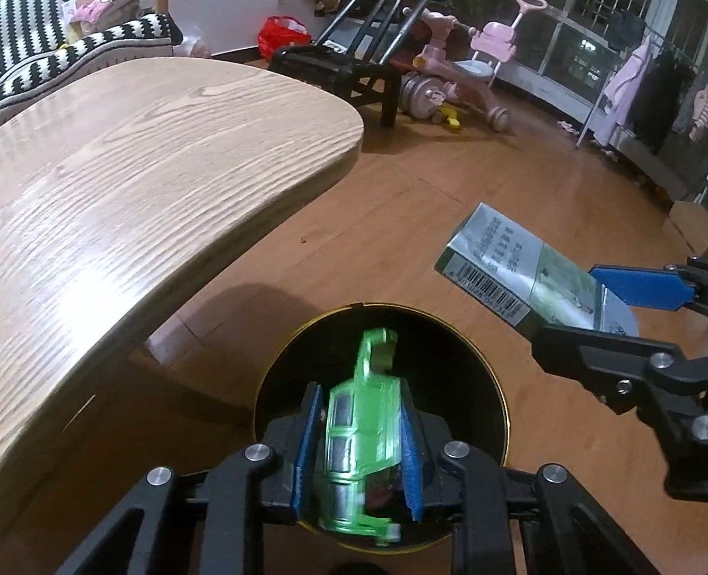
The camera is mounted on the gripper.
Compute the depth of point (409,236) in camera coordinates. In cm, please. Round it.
about 81 cm
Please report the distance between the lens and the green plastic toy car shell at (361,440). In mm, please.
about 88 mm
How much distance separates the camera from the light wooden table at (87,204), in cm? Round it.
about 12 cm
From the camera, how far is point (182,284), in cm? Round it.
about 11 cm
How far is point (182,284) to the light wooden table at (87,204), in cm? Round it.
about 8 cm
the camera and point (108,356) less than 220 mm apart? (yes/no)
yes
